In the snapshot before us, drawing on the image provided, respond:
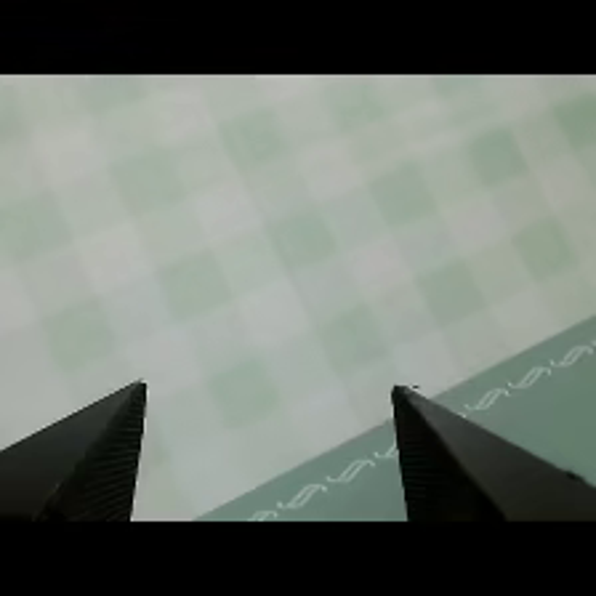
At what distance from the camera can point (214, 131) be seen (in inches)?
17.15

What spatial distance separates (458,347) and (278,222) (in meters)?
0.15

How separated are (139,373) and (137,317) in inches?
1.40

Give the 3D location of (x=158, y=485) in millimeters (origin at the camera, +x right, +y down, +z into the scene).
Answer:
(-73, 109, 391)

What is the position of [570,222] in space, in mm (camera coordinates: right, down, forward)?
(211, -62, 460)

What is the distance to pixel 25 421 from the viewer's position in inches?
15.22

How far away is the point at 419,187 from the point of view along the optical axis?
0.45 metres

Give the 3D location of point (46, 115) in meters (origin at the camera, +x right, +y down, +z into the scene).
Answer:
(-0.153, -0.128, 0.422)

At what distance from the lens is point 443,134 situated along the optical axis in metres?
0.46

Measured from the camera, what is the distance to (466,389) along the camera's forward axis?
0.43 m

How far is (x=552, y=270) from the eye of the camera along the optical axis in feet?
1.48

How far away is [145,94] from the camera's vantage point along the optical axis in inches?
17.09

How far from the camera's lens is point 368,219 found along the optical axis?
439mm

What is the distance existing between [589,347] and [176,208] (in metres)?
0.30

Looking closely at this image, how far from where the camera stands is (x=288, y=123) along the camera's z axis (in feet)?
1.46

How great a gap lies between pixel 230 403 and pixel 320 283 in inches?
3.89

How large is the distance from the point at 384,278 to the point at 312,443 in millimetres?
120

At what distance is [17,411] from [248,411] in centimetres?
14.1
